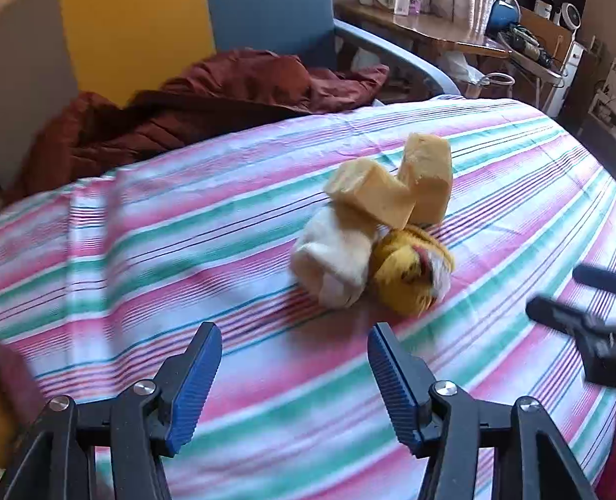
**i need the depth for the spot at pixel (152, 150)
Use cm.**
37.1 cm

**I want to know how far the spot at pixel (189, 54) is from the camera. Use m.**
0.631 m

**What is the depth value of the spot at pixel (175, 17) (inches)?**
21.4 in

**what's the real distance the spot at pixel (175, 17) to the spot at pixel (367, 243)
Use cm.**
75.4 cm

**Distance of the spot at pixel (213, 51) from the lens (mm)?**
654 mm

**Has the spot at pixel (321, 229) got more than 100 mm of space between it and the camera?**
yes

